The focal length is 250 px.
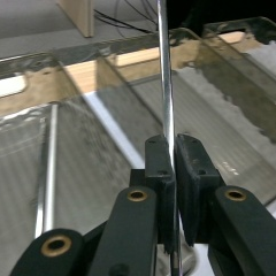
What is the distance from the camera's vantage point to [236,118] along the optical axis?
1.144 ft

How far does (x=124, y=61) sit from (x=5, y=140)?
18.8 centimetres

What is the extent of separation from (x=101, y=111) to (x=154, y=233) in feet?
0.975

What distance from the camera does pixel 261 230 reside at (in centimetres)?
5.5

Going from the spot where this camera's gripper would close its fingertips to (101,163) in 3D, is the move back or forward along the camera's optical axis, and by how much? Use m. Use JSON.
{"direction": "forward", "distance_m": 0.158}

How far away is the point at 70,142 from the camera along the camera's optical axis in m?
0.302

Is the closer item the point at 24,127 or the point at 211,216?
the point at 211,216

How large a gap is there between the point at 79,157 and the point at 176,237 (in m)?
0.221

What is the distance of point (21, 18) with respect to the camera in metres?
1.677

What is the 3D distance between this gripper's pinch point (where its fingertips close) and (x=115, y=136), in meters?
0.212

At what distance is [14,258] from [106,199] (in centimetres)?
9.4

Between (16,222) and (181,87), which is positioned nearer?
(16,222)

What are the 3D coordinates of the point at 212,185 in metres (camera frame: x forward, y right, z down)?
(0.075, 0.023, 0.015)

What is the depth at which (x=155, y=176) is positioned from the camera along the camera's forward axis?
7.8cm

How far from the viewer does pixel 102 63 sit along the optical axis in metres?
0.306

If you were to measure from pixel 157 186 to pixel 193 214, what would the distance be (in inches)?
0.55

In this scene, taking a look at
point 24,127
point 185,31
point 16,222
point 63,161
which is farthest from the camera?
point 185,31

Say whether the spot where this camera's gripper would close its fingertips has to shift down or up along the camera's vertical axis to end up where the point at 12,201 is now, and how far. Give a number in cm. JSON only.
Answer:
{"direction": "down", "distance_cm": 5.5}

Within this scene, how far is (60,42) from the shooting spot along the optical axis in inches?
66.06

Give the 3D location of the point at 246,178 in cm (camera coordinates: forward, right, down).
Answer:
(30.2, 13.5, 5.1)

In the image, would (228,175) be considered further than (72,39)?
No

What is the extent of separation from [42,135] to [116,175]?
0.390 ft

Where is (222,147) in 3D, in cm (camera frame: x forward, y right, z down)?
(33.0, 11.4, 1.3)

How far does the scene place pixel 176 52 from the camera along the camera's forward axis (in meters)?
0.399

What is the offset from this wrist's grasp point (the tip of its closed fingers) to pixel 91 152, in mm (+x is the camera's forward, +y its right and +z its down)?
(177, -68, 9)

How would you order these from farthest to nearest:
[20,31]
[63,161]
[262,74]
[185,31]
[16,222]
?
[20,31] > [185,31] > [262,74] > [63,161] > [16,222]

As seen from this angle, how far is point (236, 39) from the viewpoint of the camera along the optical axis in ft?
1.527
